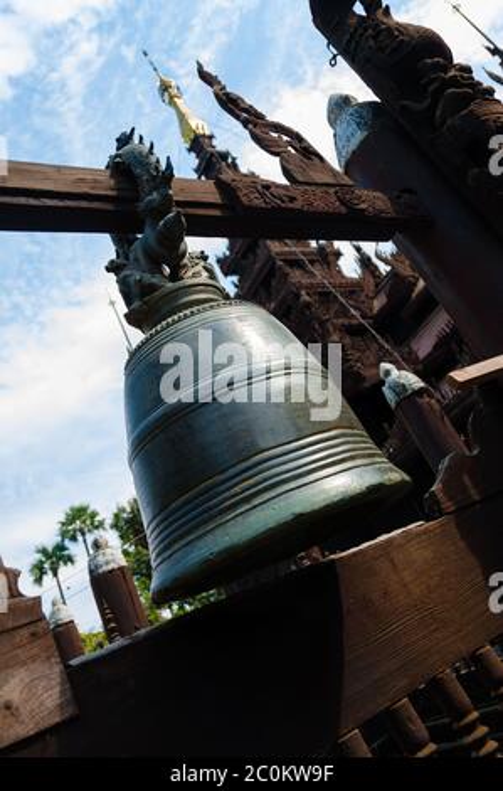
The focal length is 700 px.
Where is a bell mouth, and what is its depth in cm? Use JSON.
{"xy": [276, 530], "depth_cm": 198.6}
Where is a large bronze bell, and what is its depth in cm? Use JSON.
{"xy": [212, 436], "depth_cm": 214.4}
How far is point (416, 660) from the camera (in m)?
2.289
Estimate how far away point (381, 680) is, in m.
2.223
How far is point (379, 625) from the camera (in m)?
2.291
